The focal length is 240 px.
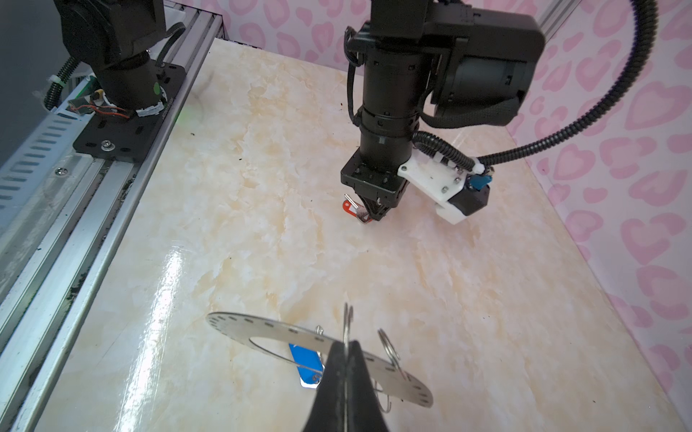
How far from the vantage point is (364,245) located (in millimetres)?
333

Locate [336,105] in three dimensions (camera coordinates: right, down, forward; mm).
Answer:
(-15, -206, 480)

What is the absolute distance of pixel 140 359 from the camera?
0.699 feet

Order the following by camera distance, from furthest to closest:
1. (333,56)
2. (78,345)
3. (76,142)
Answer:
(333,56), (76,142), (78,345)

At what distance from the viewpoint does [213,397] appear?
0.698ft

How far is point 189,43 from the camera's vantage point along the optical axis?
0.460 meters

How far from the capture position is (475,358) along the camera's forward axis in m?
0.294

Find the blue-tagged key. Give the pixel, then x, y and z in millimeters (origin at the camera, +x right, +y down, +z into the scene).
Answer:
[305,361], at (-39, 133, 239)

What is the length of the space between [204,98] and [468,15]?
1.282 ft

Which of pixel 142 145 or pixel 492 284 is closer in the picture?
pixel 142 145

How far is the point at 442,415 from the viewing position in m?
0.253

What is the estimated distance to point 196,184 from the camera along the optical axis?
313 mm

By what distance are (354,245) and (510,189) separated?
0.377 meters

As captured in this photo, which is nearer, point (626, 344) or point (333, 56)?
point (626, 344)

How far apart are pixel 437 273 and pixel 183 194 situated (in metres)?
0.348

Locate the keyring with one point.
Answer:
(262,328)

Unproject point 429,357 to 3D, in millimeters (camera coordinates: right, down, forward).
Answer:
(98, 152, 280)

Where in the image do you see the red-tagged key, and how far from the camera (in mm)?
(351, 209), 354 mm

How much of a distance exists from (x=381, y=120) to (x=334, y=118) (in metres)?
0.264

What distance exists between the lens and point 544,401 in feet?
0.949
